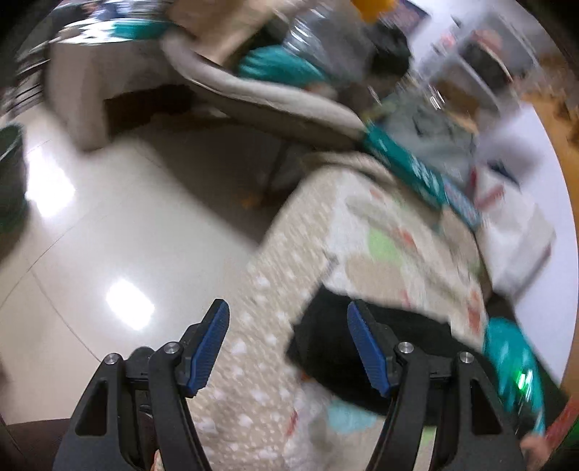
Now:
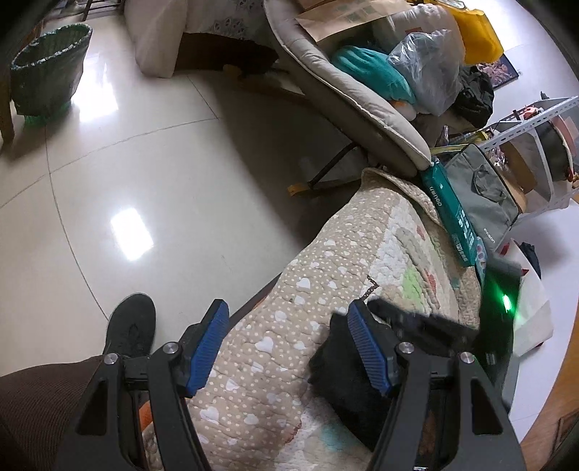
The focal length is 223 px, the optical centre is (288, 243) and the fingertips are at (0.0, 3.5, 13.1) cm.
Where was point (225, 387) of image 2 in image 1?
[214, 396]
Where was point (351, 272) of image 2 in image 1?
[305, 255]
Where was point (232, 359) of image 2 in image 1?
[215, 369]
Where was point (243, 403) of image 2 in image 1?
[233, 407]
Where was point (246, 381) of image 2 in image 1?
[231, 386]
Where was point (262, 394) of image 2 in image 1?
[248, 393]
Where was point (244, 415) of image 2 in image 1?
[237, 418]
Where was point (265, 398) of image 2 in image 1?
[251, 397]
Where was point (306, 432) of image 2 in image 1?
[306, 421]
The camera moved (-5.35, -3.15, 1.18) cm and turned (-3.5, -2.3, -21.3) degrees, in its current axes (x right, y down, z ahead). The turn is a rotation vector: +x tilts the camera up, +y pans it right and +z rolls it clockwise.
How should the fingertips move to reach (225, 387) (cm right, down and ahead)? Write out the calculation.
In image 1: (214, 396)
Lens distortion: large, but it has little effect on this depth
Corrected for the turn = (214, 396) rotated by (3.5, 2.3, 21.3) degrees = (181, 341)
Disparity in y = 341 − 387 = -46 px
Pixels from centre = 341 − 243 = 98 px
Depth = (focal length × move down − pixels from centre × move ahead) / disparity = (223 × (-3.15) − 98 × 1.18) / (-46) = (-702.45 − 115.64) / (-46) = -818.09 / (-46) = 17.8 cm
Right of the camera ≈ -6.1 cm
Down from the camera ≈ 14.0 cm
Offset = (right, down, depth) − fingertips = (-6.1, 14.0, 17.8) − (0.0, 3.5, 13.1) = (-6.1, 10.5, 4.7) cm
Between the fingers? no
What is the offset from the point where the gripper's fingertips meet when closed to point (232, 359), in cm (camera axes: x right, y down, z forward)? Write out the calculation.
In image 1: (215, 369)
Lens distortion: too large to triangulate
Depth by eye ≈ 19.2 cm
Right of the camera ≈ -5.5 cm
Down from the camera ≈ 11.3 cm
Offset = (right, down, depth) − fingertips = (-5.5, 11.3, 19.2) − (0.0, 3.5, 13.1) = (-5.5, 7.8, 6.1) cm
Between the fingers? no
